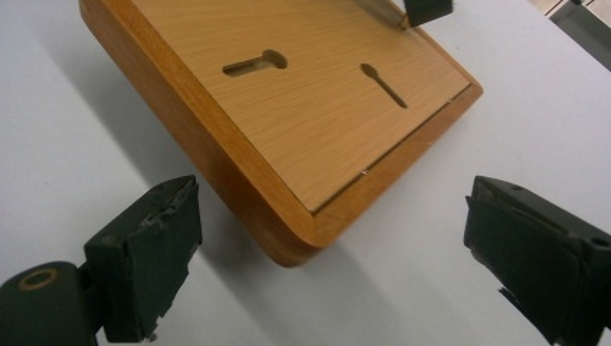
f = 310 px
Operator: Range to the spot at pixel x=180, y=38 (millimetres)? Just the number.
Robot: 104
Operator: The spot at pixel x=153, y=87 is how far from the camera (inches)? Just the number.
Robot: 3.8
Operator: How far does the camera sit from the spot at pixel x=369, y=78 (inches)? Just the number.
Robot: 5.6
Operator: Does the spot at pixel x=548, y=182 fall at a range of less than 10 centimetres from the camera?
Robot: nope
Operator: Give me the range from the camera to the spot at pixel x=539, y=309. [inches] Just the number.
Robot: 2.7
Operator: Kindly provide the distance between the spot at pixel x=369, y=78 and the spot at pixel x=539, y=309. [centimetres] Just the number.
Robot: 10.6
